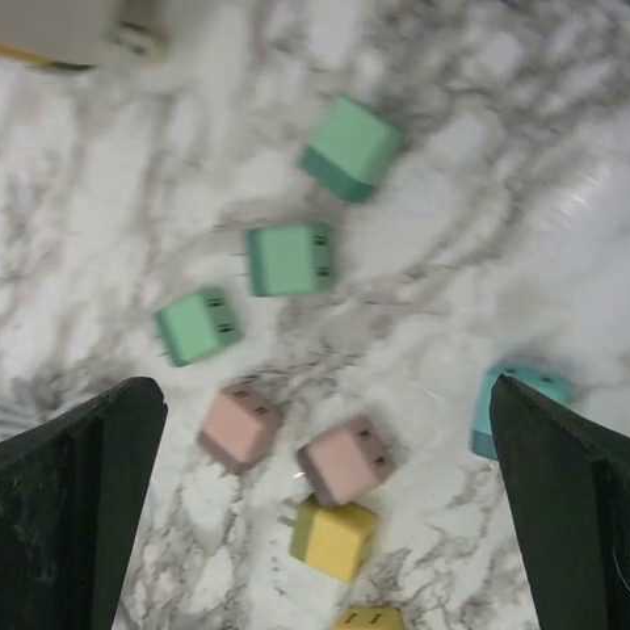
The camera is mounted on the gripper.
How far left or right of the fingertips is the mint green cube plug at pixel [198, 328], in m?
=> Left 0.087 metres.
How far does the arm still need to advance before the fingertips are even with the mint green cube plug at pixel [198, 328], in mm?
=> 148 millimetres.
